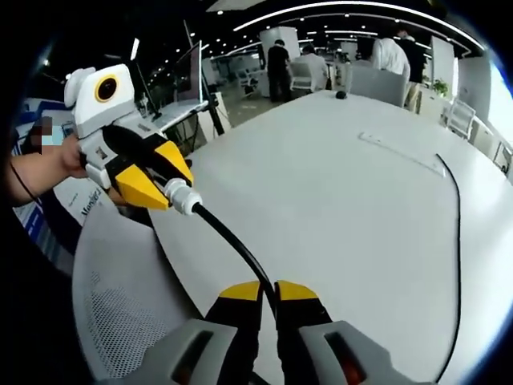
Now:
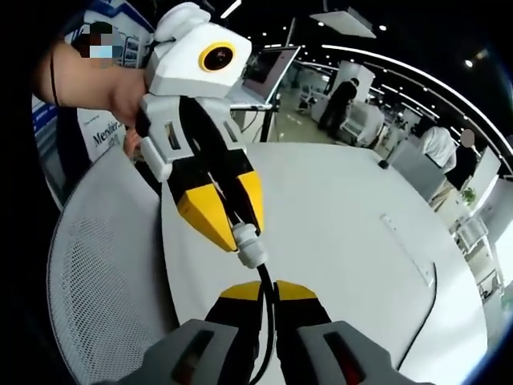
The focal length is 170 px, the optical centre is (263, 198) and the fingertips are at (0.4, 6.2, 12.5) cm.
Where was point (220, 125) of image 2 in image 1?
[135, 128]
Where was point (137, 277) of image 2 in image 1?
[157, 298]
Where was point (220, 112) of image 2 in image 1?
[134, 121]
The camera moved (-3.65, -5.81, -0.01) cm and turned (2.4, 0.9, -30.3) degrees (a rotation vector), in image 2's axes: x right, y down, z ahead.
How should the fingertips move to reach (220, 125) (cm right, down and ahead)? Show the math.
Same point in image 1: (135, 128)
Lens distortion: too large to triangulate
Depth by eye ≈ 13.1 cm
Right of the camera ≈ -3.6 cm
Down from the camera ≈ -6.2 cm
From the fingertips = (right, down, depth) - fingertips = (-3.6, -6.2, 13.1) - (0.4, 6.2, 12.5) = (-4.0, -12.4, 0.6) cm
Between the fingers? no
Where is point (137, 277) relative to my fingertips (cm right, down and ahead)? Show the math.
Same point in image 1: (157, 298)
Lens distortion: too large to triangulate
Depth by eye ≈ 18.6 cm
Right of the camera ≈ -19.3 cm
Down from the camera ≈ 12.0 cm
From the fingertips = (right, down, depth) - fingertips = (-19.3, 12.0, 18.6) - (0.4, 6.2, 12.5) = (-19.7, 5.8, 6.1) cm
Between the fingers? no
